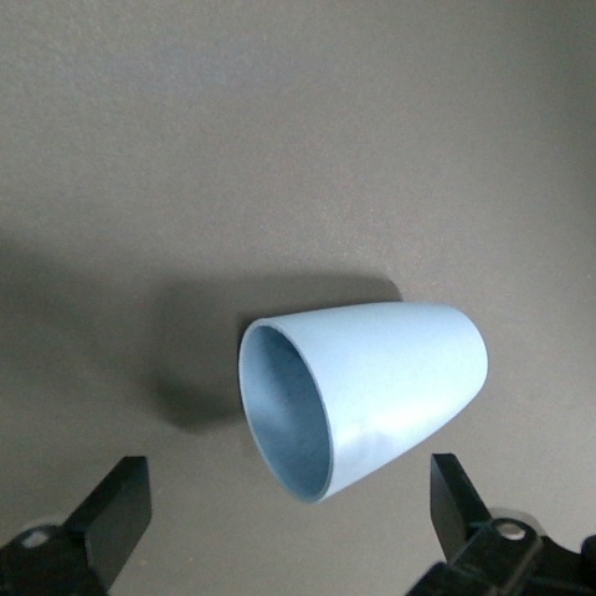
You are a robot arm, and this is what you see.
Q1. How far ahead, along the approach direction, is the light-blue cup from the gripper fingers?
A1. 2.6 centimetres

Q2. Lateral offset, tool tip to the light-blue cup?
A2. right 2.0 centimetres

